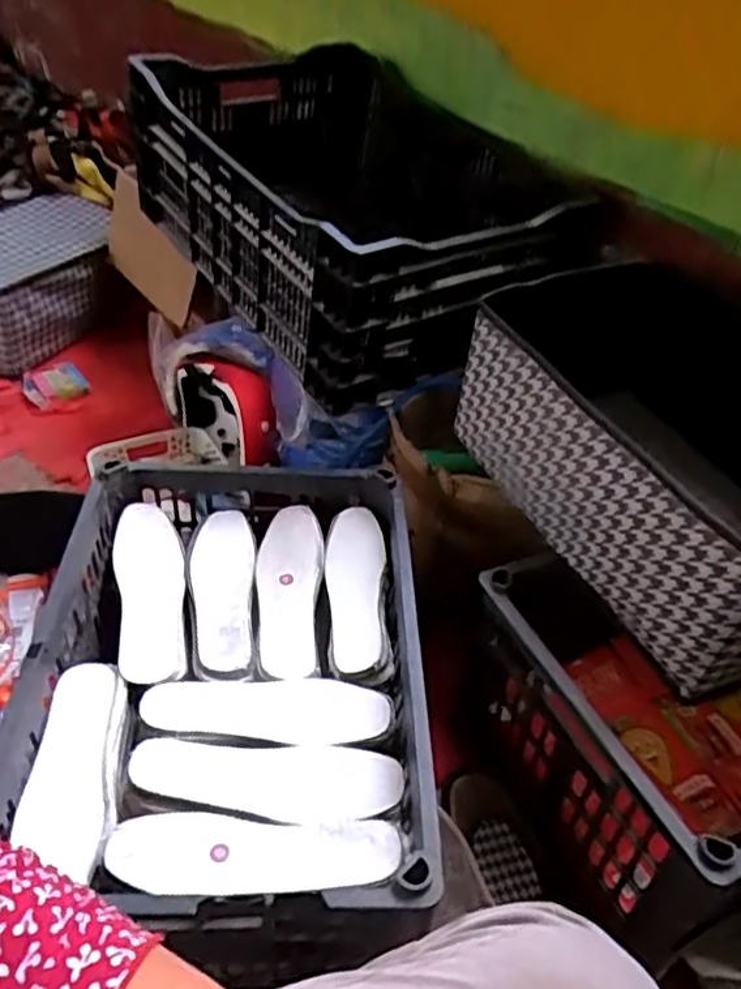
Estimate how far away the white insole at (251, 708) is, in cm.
71.2
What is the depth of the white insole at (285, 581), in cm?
81.9
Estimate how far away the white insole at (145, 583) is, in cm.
80.5
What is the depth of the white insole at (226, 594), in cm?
81.5
